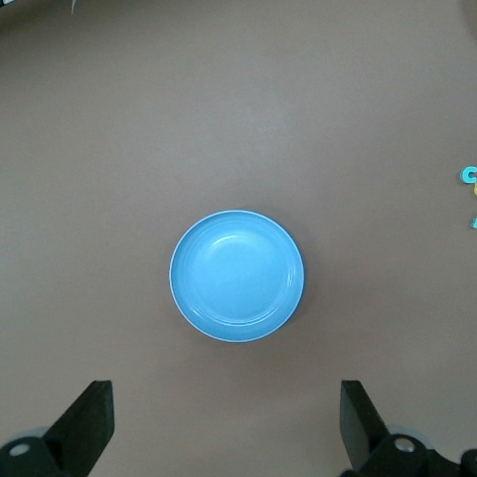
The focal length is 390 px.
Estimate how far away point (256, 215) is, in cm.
55.6
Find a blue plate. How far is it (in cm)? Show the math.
Position in the image: (237, 272)
Edges: (170, 275), (303, 275)
Size in pixels = 303 - 170 = 133 px
Physical size: about 19.6 cm
Depth = focal length * physical size / size in pixels = 390 * 19.6 / 133 = 57.5 cm
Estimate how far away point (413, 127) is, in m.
0.556
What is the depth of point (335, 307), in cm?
59.1
